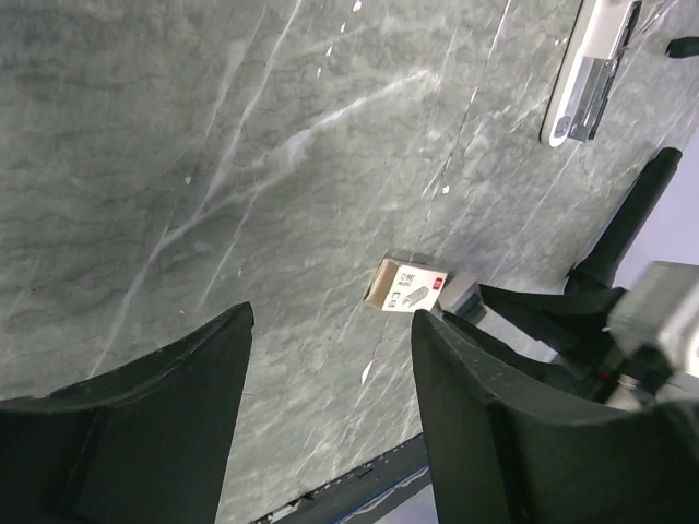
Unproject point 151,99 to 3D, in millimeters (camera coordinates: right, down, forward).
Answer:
(-63, -53, 135)

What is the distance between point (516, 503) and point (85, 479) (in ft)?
0.206

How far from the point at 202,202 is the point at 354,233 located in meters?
0.089

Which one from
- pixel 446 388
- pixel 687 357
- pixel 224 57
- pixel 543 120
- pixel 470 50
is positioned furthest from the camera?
pixel 543 120

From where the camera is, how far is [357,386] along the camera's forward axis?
311mm

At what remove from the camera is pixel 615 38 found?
265 millimetres

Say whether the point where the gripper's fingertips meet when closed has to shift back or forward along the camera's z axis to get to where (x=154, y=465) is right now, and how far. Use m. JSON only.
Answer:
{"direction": "back", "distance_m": 0.073}

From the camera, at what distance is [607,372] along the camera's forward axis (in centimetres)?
22.2

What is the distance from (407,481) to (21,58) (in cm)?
49.2

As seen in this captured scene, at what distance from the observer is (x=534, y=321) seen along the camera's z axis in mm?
290

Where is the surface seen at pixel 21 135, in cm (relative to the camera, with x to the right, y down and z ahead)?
(-9.1, -3.6, 11.8)

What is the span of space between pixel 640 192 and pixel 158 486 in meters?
0.615

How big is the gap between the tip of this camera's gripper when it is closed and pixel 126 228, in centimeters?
7.8

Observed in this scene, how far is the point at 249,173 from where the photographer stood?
0.561ft

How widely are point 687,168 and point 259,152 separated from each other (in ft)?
2.526

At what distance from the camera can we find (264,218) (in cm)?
18.6

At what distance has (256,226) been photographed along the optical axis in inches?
7.29

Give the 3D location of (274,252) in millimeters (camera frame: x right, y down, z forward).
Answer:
(-34, -6, 199)

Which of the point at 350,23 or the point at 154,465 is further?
the point at 350,23

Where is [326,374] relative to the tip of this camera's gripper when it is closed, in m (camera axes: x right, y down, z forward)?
(-0.008, 0.053, 0.126)

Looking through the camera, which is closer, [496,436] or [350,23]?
[496,436]

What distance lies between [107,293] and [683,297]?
0.223 meters

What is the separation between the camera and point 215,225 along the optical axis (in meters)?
0.172

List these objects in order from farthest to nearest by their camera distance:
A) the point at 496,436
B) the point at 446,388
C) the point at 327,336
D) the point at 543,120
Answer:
the point at 543,120, the point at 327,336, the point at 446,388, the point at 496,436

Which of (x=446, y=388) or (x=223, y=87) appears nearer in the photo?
(x=446, y=388)

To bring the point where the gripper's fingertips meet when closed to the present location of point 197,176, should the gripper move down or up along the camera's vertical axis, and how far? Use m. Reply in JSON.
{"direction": "up", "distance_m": 0.050}

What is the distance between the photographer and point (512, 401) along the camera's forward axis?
0.071 metres
